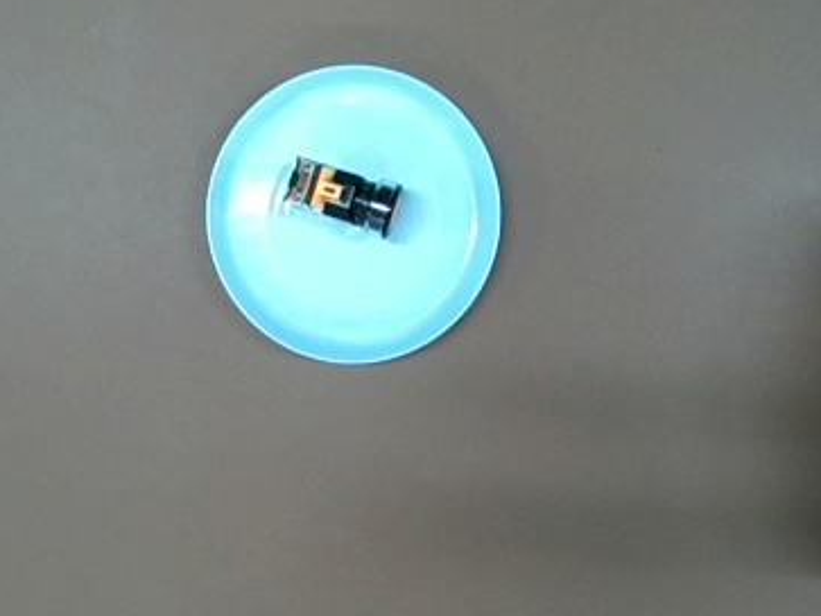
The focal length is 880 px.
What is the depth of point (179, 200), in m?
0.57
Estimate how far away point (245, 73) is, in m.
0.56
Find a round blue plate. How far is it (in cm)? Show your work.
Position in the image: (338, 293)
Edge pixels: (353, 66), (353, 363)
Size in the image = 363 - 66 = 297 px
Actual size ~ 18.6 cm
Distance = focal length * actual size / size in the image = 880 * 18.6 / 297 = 55.1 cm
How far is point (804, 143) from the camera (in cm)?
55.7
